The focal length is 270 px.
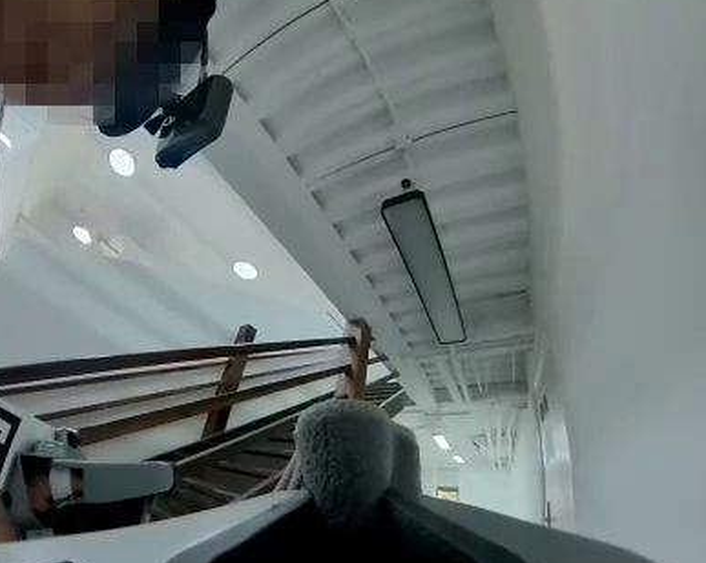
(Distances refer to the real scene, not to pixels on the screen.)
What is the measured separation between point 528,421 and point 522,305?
1428mm

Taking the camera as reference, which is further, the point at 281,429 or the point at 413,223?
the point at 413,223

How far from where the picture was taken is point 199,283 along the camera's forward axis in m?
2.697

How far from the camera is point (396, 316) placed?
8.222ft

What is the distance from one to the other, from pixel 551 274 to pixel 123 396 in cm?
294.0

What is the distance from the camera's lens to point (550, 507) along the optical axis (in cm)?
122.7

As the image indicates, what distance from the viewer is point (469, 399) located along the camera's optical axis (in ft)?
9.679

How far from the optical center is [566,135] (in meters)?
0.737

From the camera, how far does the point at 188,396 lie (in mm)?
2116

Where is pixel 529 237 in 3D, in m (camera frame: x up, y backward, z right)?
(0.327, -1.662, 1.123)

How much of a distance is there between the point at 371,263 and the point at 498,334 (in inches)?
44.43

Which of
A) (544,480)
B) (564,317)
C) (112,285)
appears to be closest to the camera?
(564,317)

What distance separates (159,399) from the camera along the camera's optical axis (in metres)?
1.872

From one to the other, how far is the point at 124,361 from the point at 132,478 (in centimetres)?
78.9

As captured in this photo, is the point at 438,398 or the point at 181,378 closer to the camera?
the point at 181,378

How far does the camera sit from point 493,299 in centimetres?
215.7

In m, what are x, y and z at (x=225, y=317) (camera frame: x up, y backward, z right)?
(-0.351, -2.834, -1.386)

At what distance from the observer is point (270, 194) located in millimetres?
1482

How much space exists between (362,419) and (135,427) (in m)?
0.916

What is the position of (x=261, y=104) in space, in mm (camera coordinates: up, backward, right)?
(932, -1356, -450)

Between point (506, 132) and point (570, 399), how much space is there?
1335 mm

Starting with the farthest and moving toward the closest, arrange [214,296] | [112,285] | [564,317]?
[214,296] > [112,285] > [564,317]

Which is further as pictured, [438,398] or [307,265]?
[438,398]
